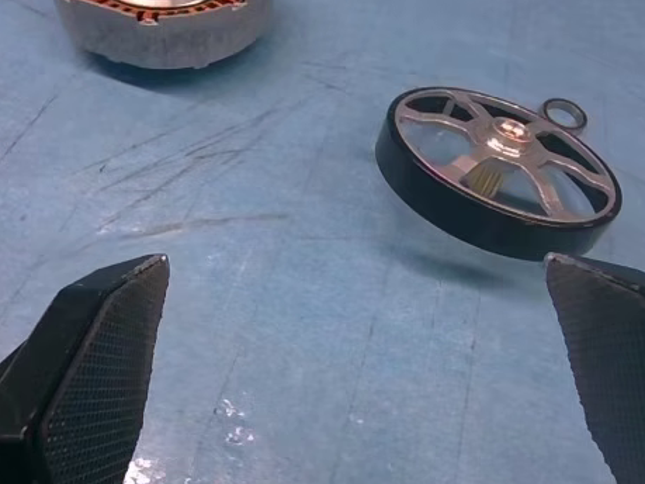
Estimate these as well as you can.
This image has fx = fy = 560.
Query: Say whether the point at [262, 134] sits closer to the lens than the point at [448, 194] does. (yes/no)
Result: no
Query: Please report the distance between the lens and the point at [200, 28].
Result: 21.8 centimeters
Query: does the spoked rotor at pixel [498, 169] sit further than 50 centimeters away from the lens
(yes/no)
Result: no
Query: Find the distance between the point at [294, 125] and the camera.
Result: 23.9 centimeters
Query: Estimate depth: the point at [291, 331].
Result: 18.4 centimeters
